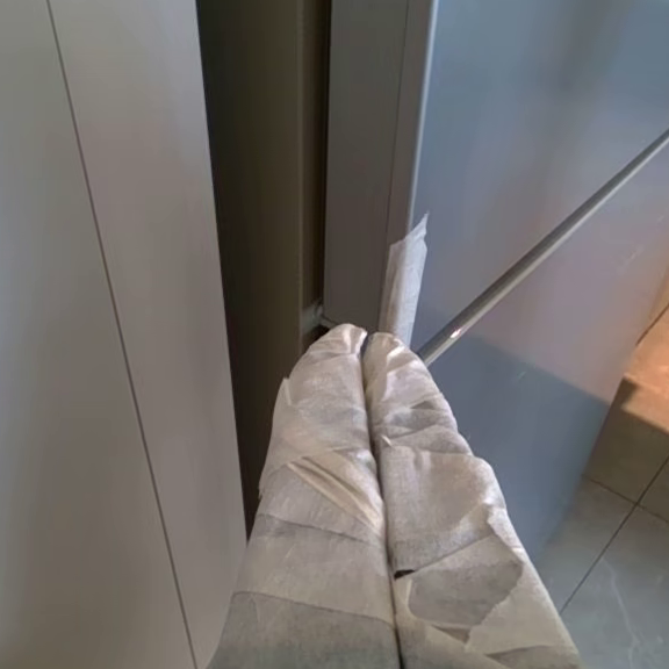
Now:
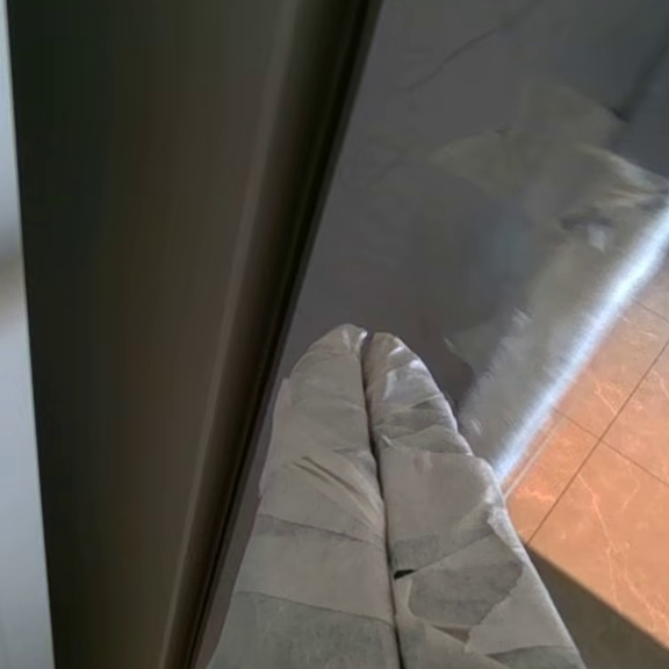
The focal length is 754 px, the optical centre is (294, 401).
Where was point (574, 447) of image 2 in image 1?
out of view
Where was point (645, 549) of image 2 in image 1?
out of view
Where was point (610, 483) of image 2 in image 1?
out of view
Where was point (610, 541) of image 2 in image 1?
out of view
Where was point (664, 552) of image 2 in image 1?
out of view
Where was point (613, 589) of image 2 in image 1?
out of view
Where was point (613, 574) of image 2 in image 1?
out of view
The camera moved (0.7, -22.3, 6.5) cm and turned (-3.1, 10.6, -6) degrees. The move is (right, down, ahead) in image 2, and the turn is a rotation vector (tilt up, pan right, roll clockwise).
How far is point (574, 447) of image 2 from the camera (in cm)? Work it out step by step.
In image 1: out of view, so can't triangulate
Depth ≈ 164.0 cm
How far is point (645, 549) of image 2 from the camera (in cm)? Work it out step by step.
In image 1: out of view, so can't triangulate
Depth ≈ 147.9 cm
